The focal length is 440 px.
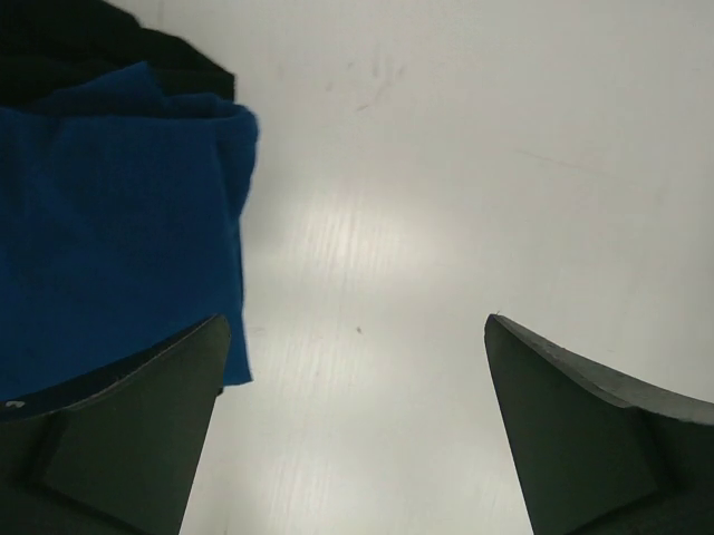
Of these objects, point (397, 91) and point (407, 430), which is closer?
point (397, 91)

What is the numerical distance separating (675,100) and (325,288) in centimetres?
37.7

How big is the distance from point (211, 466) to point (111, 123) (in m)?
0.272

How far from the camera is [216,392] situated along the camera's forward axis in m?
0.136

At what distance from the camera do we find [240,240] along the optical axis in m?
0.290

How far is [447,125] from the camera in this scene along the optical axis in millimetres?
346

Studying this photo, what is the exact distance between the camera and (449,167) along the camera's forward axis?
1.165 ft

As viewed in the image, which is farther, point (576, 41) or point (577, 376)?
point (576, 41)

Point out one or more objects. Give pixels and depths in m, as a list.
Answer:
- black t-shirt [135,46]: 0.258 m

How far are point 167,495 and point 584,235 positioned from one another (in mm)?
417

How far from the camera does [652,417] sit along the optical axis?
0.065 meters

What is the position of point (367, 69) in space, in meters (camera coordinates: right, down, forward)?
(0.006, -0.149, 0.316)

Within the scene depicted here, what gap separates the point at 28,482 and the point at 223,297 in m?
0.194

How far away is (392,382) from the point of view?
389mm

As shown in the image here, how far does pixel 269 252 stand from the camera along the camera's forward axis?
0.327m

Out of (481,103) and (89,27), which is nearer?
(89,27)

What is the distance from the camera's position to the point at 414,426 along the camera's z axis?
0.408 meters

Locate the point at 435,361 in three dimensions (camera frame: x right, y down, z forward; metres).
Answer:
(0.069, 0.079, 0.397)
